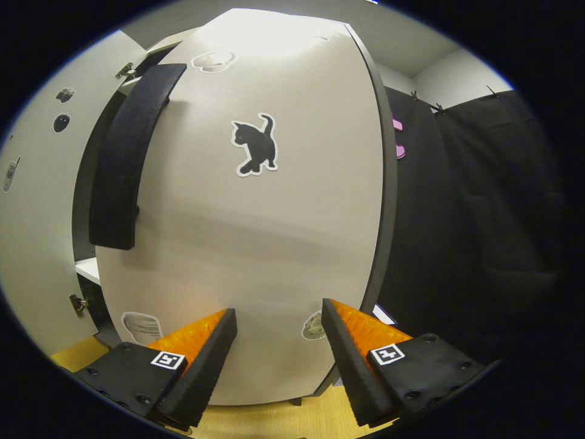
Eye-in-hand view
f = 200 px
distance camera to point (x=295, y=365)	15.4 centimeters.
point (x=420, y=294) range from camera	64.0 centimeters.
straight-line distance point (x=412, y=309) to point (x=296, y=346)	77.5 centimeters.
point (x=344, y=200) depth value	15.8 centimeters.
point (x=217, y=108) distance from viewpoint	11.8 centimeters.
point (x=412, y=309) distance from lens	63.9 centimeters.
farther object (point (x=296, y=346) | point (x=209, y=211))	Point (x=296, y=346).
